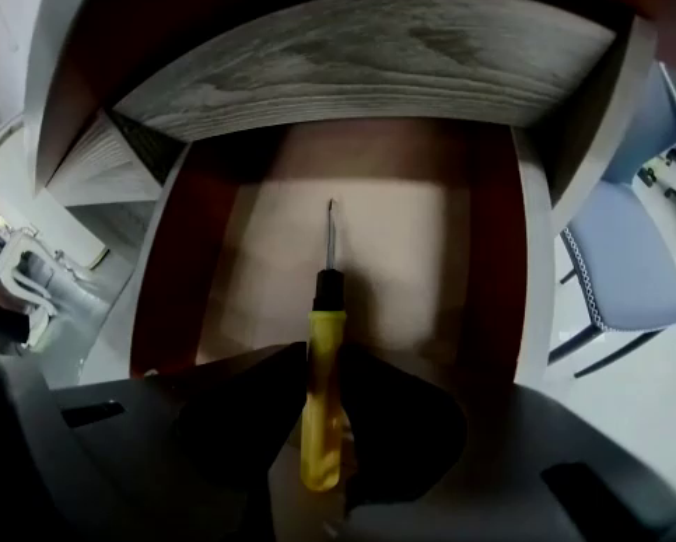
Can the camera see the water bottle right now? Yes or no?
no

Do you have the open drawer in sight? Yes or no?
yes

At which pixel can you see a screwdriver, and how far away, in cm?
[325, 392], 11 cm

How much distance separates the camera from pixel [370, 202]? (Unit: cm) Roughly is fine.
14 cm

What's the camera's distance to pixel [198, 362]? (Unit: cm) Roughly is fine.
15 cm

